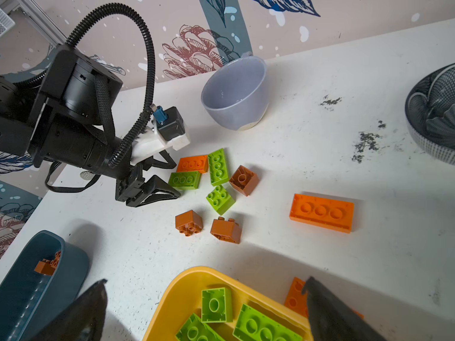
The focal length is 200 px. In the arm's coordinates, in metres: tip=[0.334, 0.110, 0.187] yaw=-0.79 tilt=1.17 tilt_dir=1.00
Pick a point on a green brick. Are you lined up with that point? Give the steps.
Green brick: at (258, 331)
Spot straight below the gripper: (277, 317)
Error right in the picture ≈ -0.022 m
Error up in the picture ≈ -0.011 m
Picture right, in the arm's axes = (cos(yaw), sin(yaw)) = (cos(-0.79), sin(-0.79)) = (0.704, -0.710)
Picture up, in the arm's axes = (-sin(yaw), cos(yaw)) = (0.710, 0.704)
Move = error right * picture right + error up * picture up = -0.022 * (0.704, -0.710) + (-0.011) * (0.710, 0.704) = (-0.023, 0.008) m
Goal = tip + move = (0.334, 0.110) + (-0.023, 0.008) = (0.311, 0.118) m
Distance to move = sqrt((-0.023)^2 + 0.008^2) = 0.024 m
Lined up (within 0.02 m)? 0.024 >= 0.02, so no
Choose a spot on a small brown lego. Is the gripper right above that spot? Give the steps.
Small brown lego: at (226, 230)
Spot straight below the gripper: (277, 317)
Error right in the picture ≈ -0.041 m
Error up in the picture ≈ 0.089 m
Picture right, in the arm's axes = (cos(yaw), sin(yaw)) = (cos(-0.79), sin(-0.79)) = (0.704, -0.710)
Picture up, in the arm's axes = (-sin(yaw), cos(yaw)) = (0.710, 0.704)
Move = error right * picture right + error up * picture up = -0.041 * (0.704, -0.710) + 0.089 * (0.710, 0.704) = (0.034, 0.092) m
Goal = tip + move = (0.334, 0.110) + (0.034, 0.092) = (0.368, 0.202) m
Distance to move = sqrt(0.034^2 + 0.092^2) = 0.098 m
Lined up (within 0.02 m)? 0.098 >= 0.02, so no
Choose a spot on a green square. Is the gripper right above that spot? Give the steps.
Green square: at (217, 297)
Spot straight below the gripper: (277, 317)
Error right in the picture ≈ -0.064 m
Error up in the picture ≈ 0.020 m
Picture right, in the arm's axes = (cos(yaw), sin(yaw)) = (cos(-0.79), sin(-0.79)) = (0.704, -0.710)
Picture up, in the arm's axes = (-sin(yaw), cos(yaw)) = (0.710, 0.704)
Move = error right * picture right + error up * picture up = -0.064 * (0.704, -0.710) + 0.020 * (0.710, 0.704) = (-0.031, 0.060) m
Goal = tip + move = (0.334, 0.110) + (-0.031, 0.060) = (0.303, 0.170) m
Distance to move = sqrt((-0.031)^2 + 0.060^2) = 0.068 m
Lined up (within 0.02 m)? 0.068 >= 0.02, so no
